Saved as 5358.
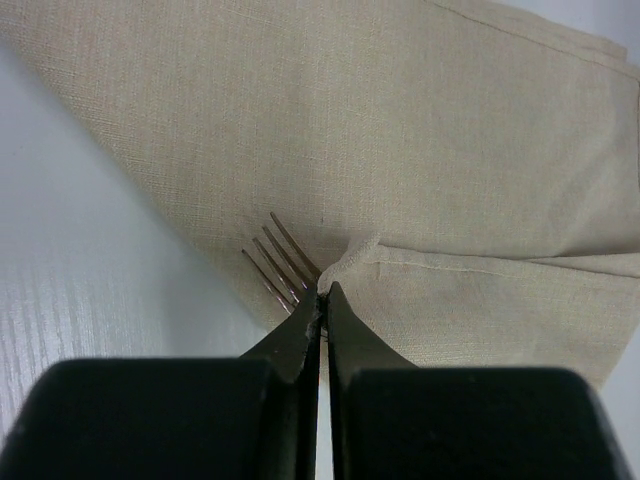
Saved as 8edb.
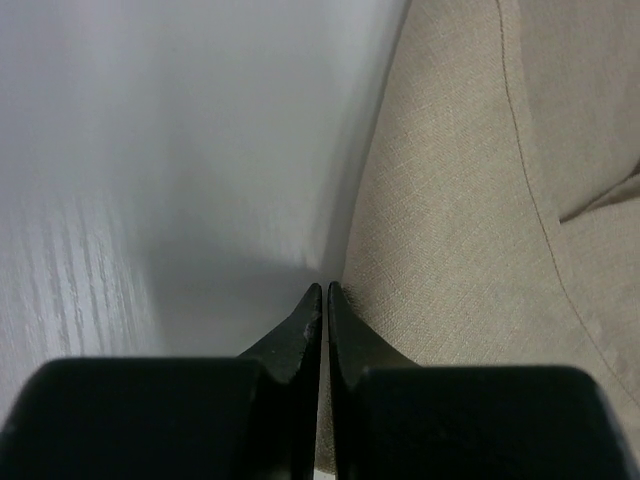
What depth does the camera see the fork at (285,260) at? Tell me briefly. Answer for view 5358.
About 6.9 in from the camera.
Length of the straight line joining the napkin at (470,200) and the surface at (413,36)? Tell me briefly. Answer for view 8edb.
roughly 2.8 in
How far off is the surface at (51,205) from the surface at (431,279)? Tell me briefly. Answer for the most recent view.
5.4 in or so.
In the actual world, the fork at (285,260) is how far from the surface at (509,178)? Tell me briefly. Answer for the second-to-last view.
Straight line: 6.1 in.
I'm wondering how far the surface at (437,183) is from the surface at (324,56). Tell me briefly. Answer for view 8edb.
Somewhere around 2.6 in.
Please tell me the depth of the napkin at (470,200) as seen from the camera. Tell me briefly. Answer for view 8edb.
Roughly 6.6 in from the viewpoint.
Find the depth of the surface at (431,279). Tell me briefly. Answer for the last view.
Roughly 6.3 in from the viewpoint.
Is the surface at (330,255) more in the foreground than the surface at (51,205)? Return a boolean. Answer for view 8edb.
False
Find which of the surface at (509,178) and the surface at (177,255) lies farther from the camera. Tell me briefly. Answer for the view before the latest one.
The surface at (509,178).
